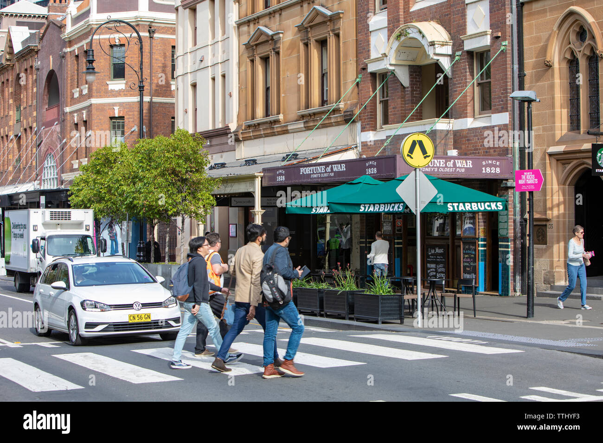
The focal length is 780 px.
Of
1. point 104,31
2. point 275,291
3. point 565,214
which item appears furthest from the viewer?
point 104,31

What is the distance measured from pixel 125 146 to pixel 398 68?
13.4m

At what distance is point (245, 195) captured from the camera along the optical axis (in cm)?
3128

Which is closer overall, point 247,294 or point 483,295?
point 247,294

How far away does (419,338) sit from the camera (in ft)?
43.3

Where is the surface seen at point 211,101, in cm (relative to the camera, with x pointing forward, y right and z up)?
(3384, -391, 522)

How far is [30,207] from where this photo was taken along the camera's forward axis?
116 feet

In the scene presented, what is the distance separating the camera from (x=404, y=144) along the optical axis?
580 inches

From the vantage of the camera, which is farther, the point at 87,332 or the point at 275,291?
the point at 87,332

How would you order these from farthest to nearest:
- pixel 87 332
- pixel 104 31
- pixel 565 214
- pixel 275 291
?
1. pixel 104 31
2. pixel 565 214
3. pixel 87 332
4. pixel 275 291

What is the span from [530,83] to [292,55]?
1069cm

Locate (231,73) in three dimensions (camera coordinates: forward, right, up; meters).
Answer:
(31.72, -2.87, 6.03)

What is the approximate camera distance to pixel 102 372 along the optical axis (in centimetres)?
1000

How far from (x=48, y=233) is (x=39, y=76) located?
100ft

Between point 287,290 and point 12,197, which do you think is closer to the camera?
point 287,290

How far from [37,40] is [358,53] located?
35477 mm

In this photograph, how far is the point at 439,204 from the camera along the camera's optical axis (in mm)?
16344

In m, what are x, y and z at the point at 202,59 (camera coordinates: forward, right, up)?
(34.28, -4.39, 7.17)

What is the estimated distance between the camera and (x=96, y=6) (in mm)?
43594

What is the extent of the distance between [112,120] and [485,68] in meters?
28.3

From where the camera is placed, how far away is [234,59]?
31453 millimetres

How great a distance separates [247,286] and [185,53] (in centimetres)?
2821

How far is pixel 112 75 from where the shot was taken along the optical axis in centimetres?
4403
